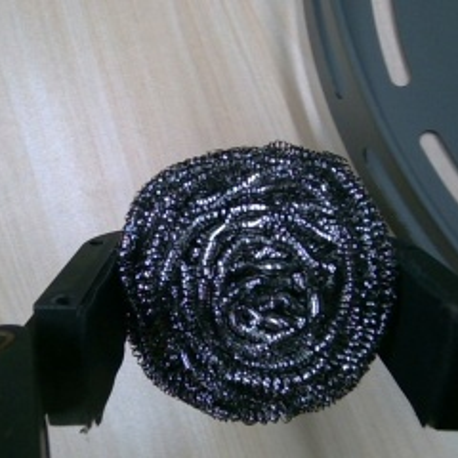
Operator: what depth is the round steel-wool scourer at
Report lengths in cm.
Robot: 6.5 centimetres.
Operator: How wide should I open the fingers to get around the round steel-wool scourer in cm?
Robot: 4.5 centimetres.
